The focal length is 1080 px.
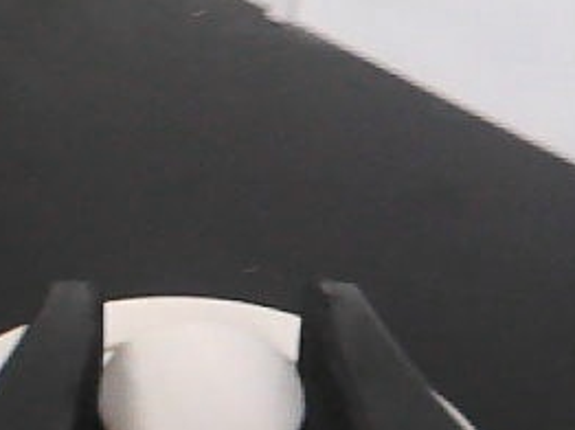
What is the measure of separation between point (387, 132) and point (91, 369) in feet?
2.58

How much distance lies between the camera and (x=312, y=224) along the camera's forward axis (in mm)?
733

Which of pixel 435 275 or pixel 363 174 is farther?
pixel 363 174

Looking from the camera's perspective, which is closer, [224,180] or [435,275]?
[435,275]

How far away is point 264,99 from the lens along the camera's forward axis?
0.90 m

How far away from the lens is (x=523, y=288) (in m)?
0.71

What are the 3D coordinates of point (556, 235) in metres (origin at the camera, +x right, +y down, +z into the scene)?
(0.186, 0.013, 0.773)

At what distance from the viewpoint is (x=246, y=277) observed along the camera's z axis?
0.67 m

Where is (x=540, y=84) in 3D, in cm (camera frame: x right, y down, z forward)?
(20.7, -10.8, 89.4)

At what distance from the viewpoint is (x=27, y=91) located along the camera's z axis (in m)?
0.84

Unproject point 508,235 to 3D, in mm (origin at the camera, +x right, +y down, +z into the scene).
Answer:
(151, 13, 763)

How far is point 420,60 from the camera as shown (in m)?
0.98

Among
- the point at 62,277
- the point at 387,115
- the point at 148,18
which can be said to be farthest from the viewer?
the point at 148,18

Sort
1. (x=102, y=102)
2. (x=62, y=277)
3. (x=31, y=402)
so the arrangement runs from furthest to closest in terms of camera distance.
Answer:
(x=102, y=102) → (x=62, y=277) → (x=31, y=402)

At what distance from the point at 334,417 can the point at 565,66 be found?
81.6 centimetres

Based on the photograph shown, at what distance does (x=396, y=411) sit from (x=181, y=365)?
0.03 m

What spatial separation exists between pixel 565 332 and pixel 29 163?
367mm

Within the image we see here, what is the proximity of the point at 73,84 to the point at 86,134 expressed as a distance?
0.09 metres

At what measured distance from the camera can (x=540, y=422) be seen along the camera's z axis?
59.4cm

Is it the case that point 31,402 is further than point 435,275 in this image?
No

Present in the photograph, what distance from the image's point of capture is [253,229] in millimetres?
718

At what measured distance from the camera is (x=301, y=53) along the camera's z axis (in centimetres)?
100.3
